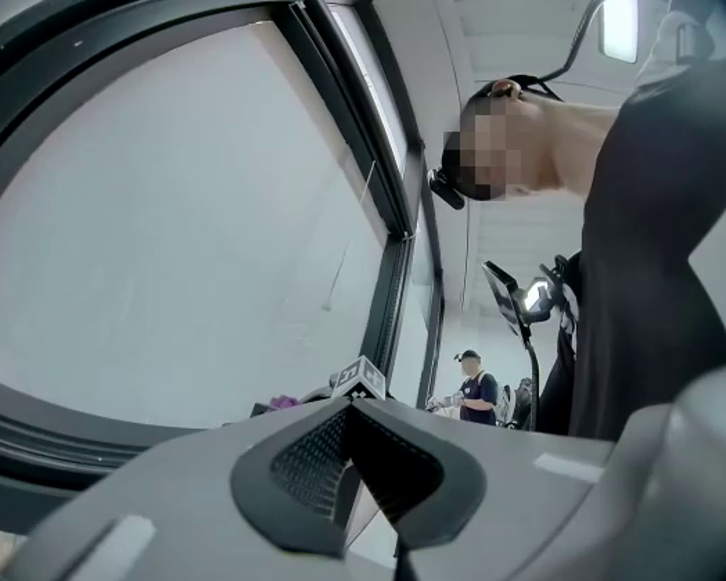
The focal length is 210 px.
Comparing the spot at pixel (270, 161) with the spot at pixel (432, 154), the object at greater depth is the spot at pixel (432, 154).
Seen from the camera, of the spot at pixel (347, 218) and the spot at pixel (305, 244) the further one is the spot at pixel (347, 218).
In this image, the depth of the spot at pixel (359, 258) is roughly 0.682 metres.
